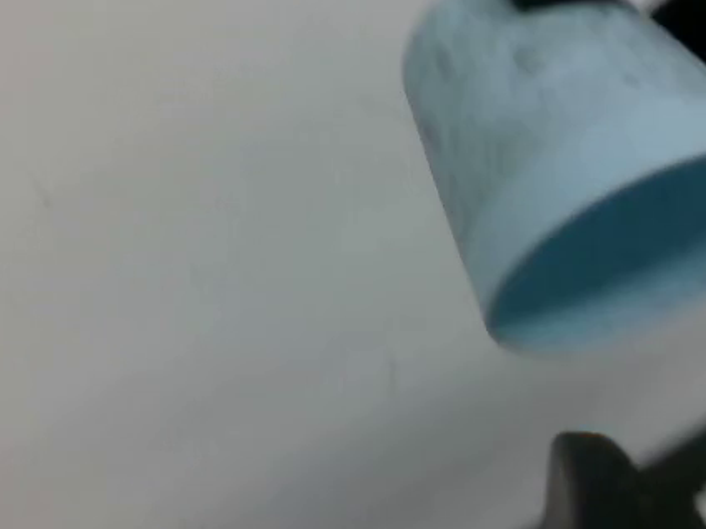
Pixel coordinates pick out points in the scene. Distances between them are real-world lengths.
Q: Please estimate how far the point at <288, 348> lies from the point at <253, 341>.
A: 24mm
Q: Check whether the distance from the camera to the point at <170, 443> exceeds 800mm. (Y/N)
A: N
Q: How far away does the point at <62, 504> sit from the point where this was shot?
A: 567mm from the camera.
